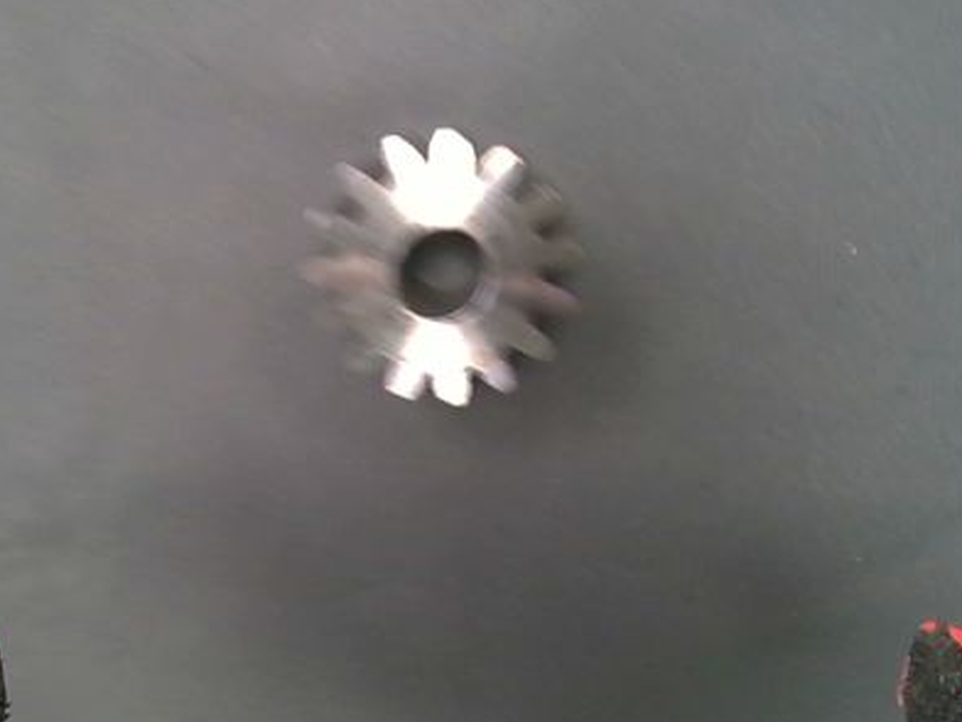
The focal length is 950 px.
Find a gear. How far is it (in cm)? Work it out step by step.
Position in the image: (450, 241)
Endpoints: (381, 152), (512, 365)
Apparent size = √((512 − 381)² + (365 − 152)²) = 250 px
True size ≈ 3.9 cm
Distance from the camera = focal length × true size ÷ apparent size = 950 × 3.9 ÷ 250 = 14.8 cm
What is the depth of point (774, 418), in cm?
17.3
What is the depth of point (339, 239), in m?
0.148
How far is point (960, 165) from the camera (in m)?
0.156
